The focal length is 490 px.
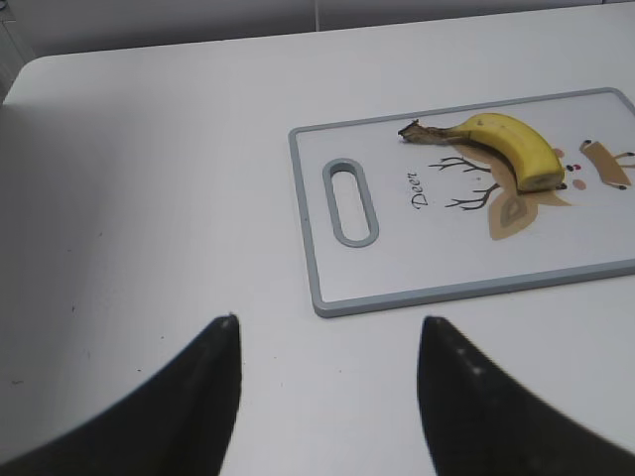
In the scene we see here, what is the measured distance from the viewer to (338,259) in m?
0.409

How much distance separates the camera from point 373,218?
0.436 m

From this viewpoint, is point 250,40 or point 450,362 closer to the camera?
point 450,362

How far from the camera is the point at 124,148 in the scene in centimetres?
51.8

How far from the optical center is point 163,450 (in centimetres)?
6.8

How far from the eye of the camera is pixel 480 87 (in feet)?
1.831

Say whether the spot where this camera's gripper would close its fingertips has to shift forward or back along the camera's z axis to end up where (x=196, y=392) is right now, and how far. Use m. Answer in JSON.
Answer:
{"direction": "back", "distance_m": 0.035}

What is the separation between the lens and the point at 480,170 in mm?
466

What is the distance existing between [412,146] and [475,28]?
0.838ft

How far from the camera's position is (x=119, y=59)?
62.9 centimetres

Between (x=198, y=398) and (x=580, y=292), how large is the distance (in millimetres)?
376

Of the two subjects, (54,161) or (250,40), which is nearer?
(54,161)

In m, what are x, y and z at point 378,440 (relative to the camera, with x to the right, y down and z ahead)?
(0.038, 0.143, 0.321)

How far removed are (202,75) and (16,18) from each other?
274 millimetres

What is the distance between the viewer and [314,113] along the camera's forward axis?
1.778 ft

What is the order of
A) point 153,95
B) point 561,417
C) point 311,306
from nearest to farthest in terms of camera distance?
point 561,417, point 311,306, point 153,95

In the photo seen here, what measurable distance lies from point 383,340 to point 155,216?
0.239 meters

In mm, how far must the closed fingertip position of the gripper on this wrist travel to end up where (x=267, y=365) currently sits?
251

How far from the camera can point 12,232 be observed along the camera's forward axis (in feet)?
1.471

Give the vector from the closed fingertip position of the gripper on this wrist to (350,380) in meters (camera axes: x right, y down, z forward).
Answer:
(0.019, 0.080, 0.227)

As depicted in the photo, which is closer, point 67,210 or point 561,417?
point 561,417

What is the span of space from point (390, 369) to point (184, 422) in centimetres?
29.2

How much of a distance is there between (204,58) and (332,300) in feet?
1.298

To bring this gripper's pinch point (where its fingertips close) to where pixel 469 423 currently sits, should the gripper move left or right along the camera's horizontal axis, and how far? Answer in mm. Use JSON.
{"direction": "right", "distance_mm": 23}

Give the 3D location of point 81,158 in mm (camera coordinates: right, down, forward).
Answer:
(-248, -67, 511)

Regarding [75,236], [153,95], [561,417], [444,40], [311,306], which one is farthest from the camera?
[444,40]

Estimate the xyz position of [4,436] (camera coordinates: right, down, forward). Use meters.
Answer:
(-0.214, 0.146, 0.332)
